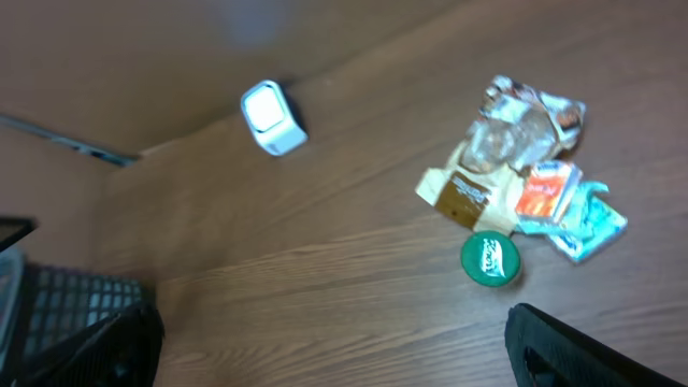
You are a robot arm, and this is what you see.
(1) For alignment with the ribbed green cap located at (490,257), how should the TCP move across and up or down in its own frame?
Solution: right 17.5 cm / down 17.0 cm
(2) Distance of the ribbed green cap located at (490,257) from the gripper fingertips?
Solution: roughly 36.5 cm
